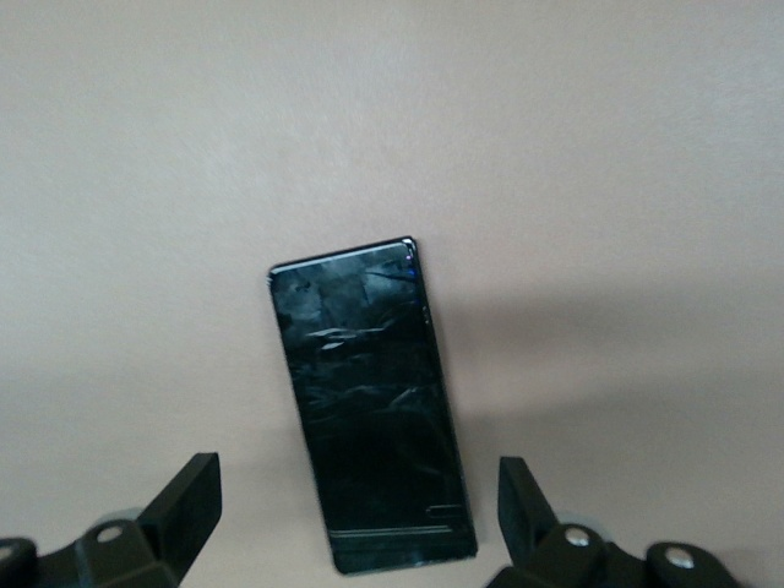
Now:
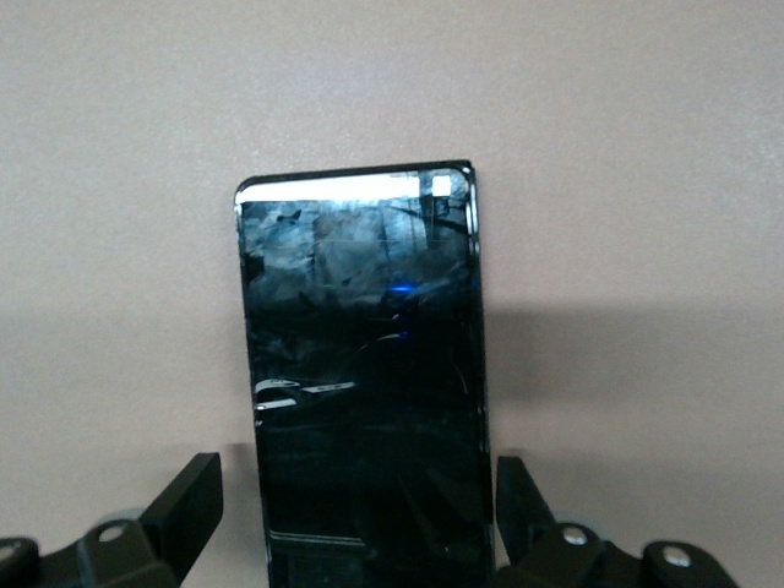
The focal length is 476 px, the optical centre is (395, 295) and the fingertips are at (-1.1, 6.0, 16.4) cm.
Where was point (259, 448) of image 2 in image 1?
[305, 435]
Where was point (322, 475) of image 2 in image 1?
[347, 447]
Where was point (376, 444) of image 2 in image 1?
[378, 422]
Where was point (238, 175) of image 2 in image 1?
[266, 262]
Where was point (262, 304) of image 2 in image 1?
[294, 344]
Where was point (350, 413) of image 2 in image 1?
[360, 404]
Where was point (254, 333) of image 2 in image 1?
[291, 363]
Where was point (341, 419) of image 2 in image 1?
[354, 409]
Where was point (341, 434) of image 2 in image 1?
[356, 418]
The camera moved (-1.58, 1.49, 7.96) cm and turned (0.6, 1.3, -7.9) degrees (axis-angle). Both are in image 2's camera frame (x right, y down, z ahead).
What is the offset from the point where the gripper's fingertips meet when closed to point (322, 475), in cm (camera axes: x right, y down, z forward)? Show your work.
In image 1: (347, 447)
Lens distortion: small
Corrected for the turn = (347, 447) rotated by (-0.6, -1.3, 7.9) degrees = (315, 444)
Disparity in y = 444 - 475 = -31 px
Pixels from centre = 444 - 295 = 149 px
Depth = (focal length × move down - pixels from centre × move ahead) / disparity = (476 × 1.49 - 149 × 7.96) / (-31) = (709.24 - 1186.04) / (-31) = -476.8 / (-31) = 15.4 cm
Right of the camera = (x - centre x) × depth / focal length = (322 - 395) × 15.4 / 476 = -2.4 cm
Down from the camera = (y - centre y) × depth / focal length = (475 - 295) × 15.4 / 476 = 5.8 cm
Offset = (right, down, depth) - fingertips = (-2.4, 5.8, 15.4) - (-1.1, 6.0, 16.4) = (-1.3, -0.2, -1.0) cm
Between the fingers? yes
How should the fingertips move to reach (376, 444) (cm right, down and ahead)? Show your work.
In image 1: (378, 422)
Lens distortion: small
Corrected for the turn = (378, 422) rotated by (-0.6, -1.3, 7.9) degrees = (349, 423)
Disparity in x = 349 - 376 = -27 px
Pixels from centre = 349 - 395 = -46 px
Depth = (focal length × move right - pixels from centre × move ahead) / disparity = (476 × (-1.58) - (-46) × 7.96) / (-27) = (-752.08 - (-366.16)) / (-27) = -385.92 / (-27) = 14.3 cm
Right of the camera = (x - centre x) × depth / focal length = (376 - 395) × 14.3 / 476 = -0.6 cm
Down from the camera = (y - centre y) × depth / focal length = (444 - 295) × 14.3 / 476 = 4.5 cm
Offset = (right, down, depth) - fingertips = (-0.6, 4.5, 14.3) - (-1.1, 6.0, 16.4) = (0.5, -1.5, -2.1) cm
Between the fingers? maybe
